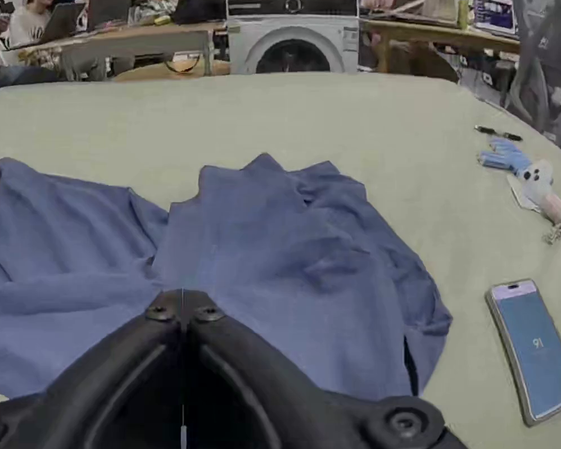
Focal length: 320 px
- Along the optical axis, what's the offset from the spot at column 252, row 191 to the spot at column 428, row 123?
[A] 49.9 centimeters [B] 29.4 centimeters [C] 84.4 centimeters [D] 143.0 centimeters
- [B] 29.4 centimeters
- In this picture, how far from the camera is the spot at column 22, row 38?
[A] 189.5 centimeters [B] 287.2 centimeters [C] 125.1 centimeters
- [C] 125.1 centimeters
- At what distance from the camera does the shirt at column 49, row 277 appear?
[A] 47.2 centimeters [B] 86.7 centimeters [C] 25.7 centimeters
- [C] 25.7 centimeters
